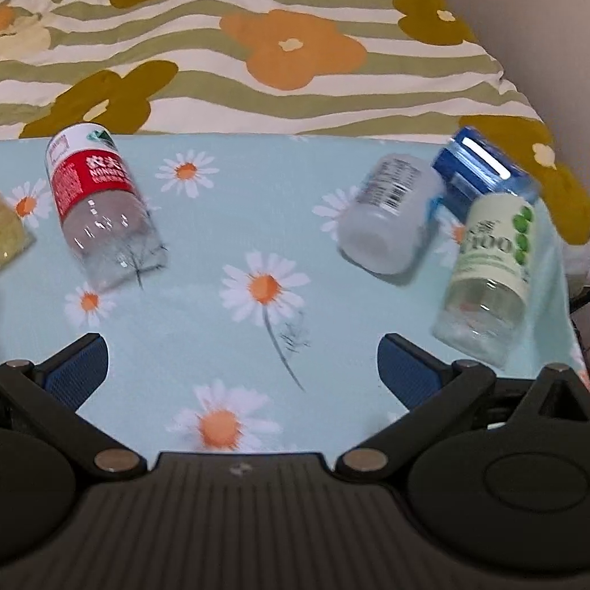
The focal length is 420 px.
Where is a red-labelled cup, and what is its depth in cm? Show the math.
Pixel: (99, 207)
Edge pixels: (60, 225), (137, 188)
Span in pixels = √((137 - 60)² + (225 - 188)²) = 85 px
Real span ≈ 6.0 cm
Depth = focal length · real span / span in pixels = 420 · 6.0 / 85 = 29.6 cm
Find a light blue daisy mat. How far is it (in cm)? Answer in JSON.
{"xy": [204, 286], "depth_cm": 29.7}
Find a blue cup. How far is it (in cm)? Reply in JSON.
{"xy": [483, 167], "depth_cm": 28.2}
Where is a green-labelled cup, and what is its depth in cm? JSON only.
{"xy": [488, 275], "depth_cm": 23.0}
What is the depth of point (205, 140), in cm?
37.8
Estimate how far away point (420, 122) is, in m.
0.52
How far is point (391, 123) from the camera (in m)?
0.53
